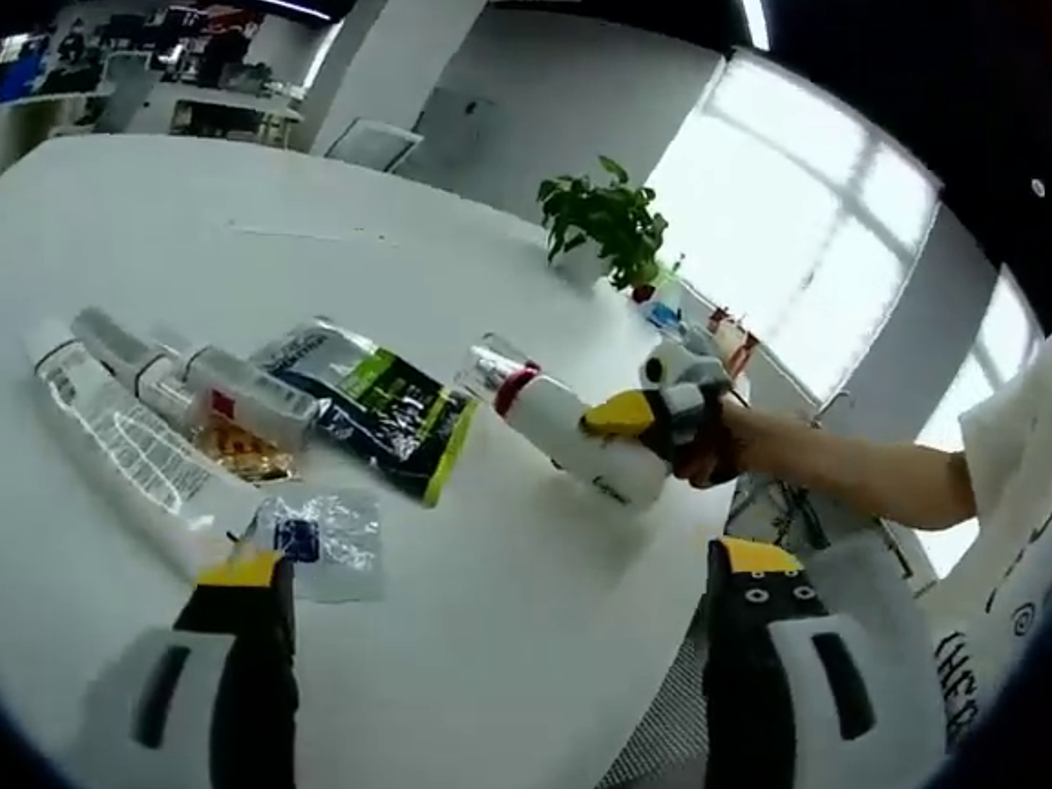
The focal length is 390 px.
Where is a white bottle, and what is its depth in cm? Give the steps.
Pixel: (539, 406)
Edge pixels: (543, 451), (582, 401)
Size in the image = sqrt((582 - 543)^2 + (451 - 401)^2) = 63 px
True size ≈ 4.4 cm
Distance from the camera = focal length * true size / size in the image = 390 * 4.4 / 63 = 27.2 cm
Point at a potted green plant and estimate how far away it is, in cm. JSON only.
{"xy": [605, 229], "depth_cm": 88.7}
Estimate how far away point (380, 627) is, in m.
0.14
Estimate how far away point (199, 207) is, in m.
0.34
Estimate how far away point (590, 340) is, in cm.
64.0
